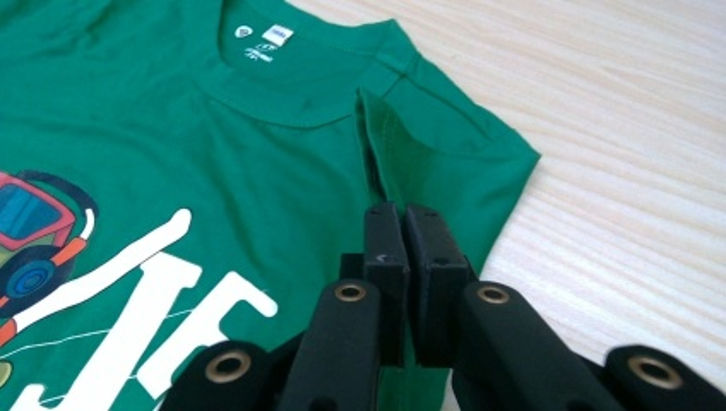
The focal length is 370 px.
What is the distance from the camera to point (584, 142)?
0.187 meters

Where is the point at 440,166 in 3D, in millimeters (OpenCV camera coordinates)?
(36, -18, 173)

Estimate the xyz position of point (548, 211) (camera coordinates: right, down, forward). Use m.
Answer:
(0.084, 0.003, 0.167)

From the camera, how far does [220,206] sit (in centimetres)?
16.2

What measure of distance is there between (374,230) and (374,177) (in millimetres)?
82

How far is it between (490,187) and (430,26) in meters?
0.121

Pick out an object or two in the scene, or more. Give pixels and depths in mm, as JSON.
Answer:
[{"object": "collar", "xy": [283, 91], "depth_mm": 196}]

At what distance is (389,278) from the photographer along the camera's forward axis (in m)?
0.075

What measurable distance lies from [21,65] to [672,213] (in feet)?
1.090

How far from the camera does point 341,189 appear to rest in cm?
16.7

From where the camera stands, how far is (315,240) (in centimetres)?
15.5

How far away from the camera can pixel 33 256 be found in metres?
0.148

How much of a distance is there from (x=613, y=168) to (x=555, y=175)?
0.101 feet

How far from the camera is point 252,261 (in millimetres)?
150

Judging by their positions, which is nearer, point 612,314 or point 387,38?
point 612,314

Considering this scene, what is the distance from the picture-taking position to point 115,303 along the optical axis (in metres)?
0.140

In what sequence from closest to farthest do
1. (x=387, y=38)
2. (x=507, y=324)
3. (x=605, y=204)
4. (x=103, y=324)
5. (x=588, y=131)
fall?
1. (x=507, y=324)
2. (x=103, y=324)
3. (x=605, y=204)
4. (x=588, y=131)
5. (x=387, y=38)

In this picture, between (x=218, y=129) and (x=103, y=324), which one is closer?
(x=103, y=324)
